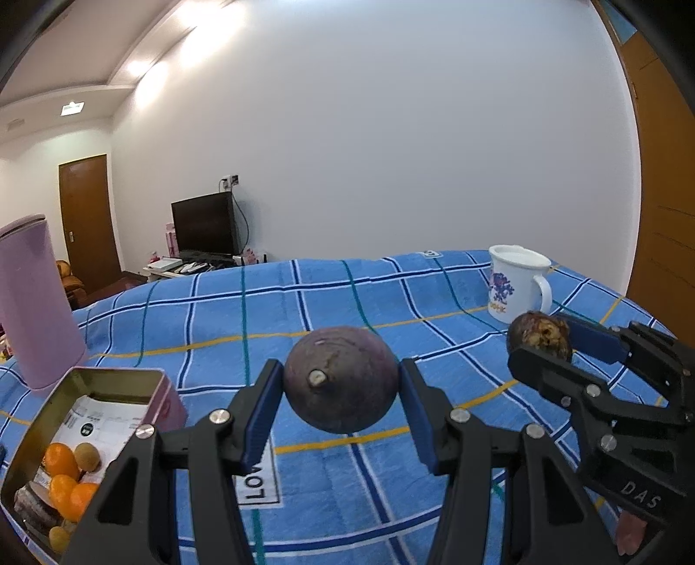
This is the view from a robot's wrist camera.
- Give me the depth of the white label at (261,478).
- Roughly 0.148 meters.
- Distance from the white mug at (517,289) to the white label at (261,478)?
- Estimated: 0.357 meters.
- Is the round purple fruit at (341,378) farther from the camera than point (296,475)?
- No.
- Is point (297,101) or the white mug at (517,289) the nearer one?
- Closer: the white mug at (517,289)
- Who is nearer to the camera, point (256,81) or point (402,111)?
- Point (402,111) is nearer.
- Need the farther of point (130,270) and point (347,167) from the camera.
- I think point (130,270).
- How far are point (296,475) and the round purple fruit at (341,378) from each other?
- Best guess: 0.113 meters.
